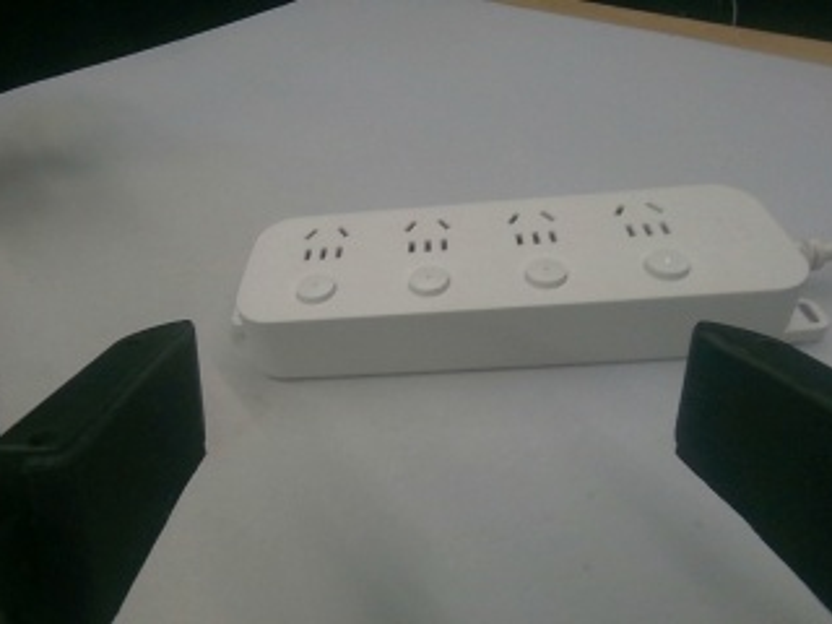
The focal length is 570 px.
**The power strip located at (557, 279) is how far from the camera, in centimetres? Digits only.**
19.6

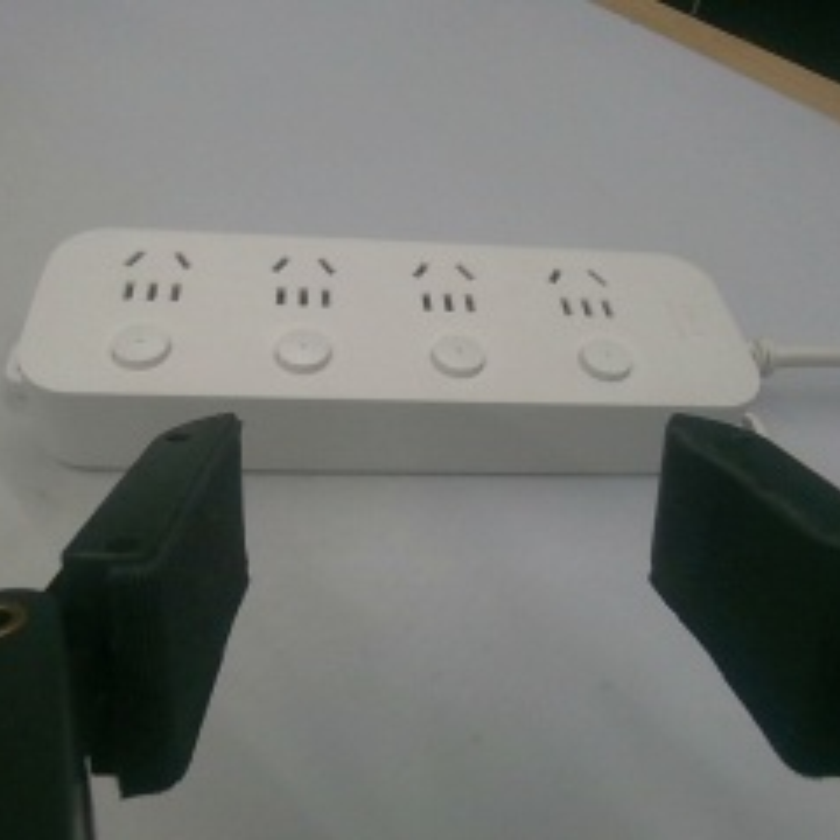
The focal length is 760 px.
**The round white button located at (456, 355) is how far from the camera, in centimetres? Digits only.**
20.4

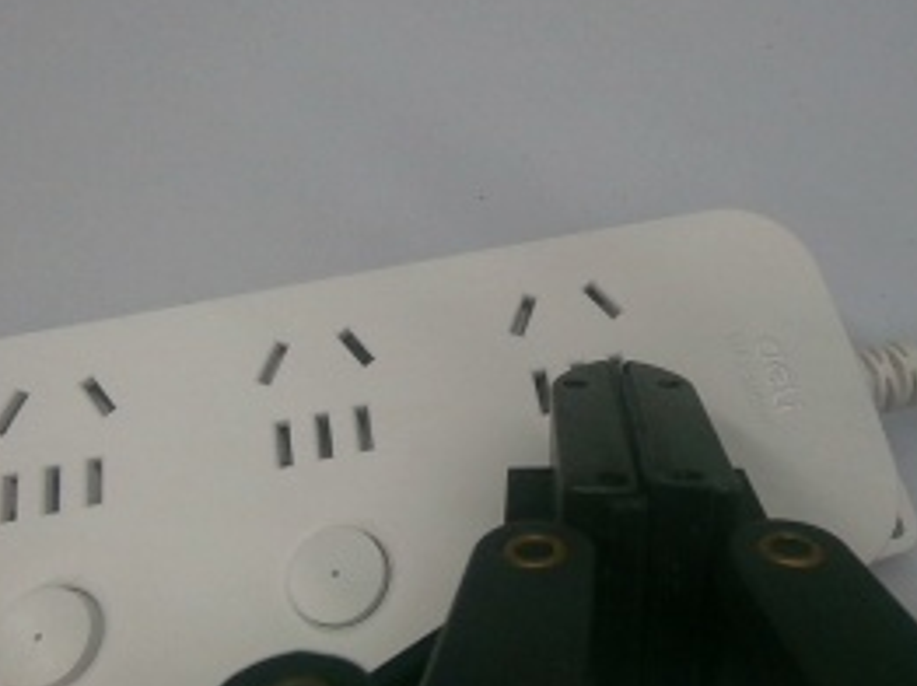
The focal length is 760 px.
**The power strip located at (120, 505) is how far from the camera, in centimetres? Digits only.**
11.5

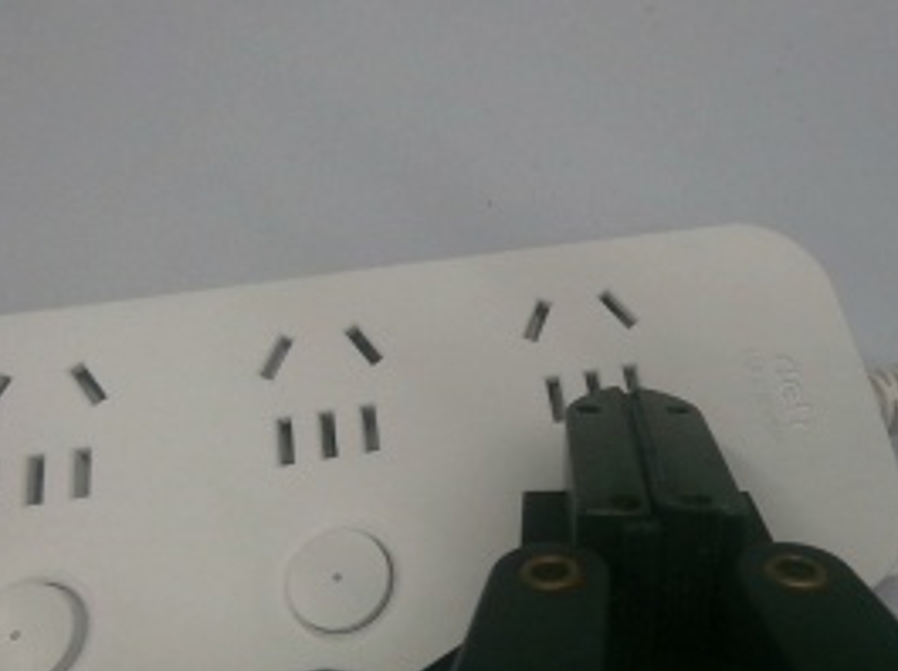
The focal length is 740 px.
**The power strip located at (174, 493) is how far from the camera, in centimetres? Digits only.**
10.6

